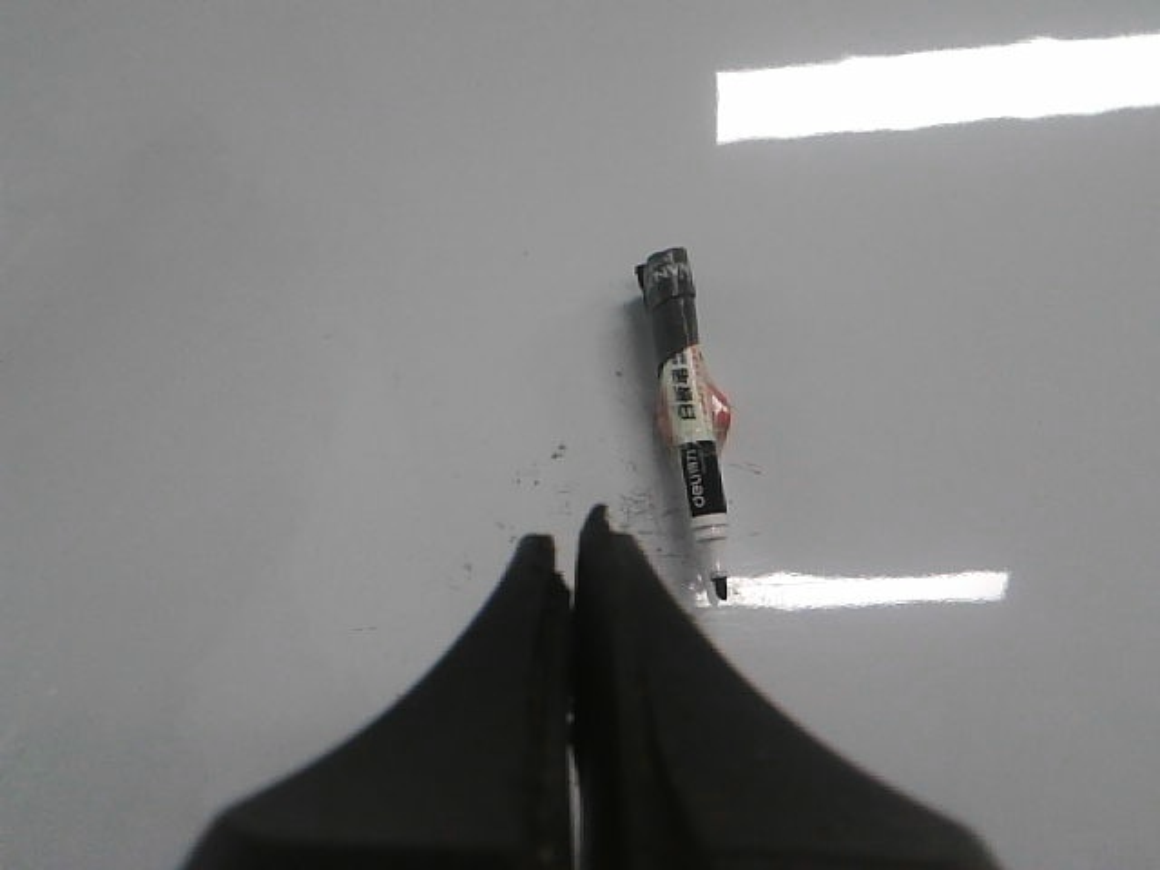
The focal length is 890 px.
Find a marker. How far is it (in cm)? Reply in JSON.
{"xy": [695, 408], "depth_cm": 33.9}
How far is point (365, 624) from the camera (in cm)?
35.0
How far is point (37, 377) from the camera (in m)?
0.387
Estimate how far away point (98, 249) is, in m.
0.402
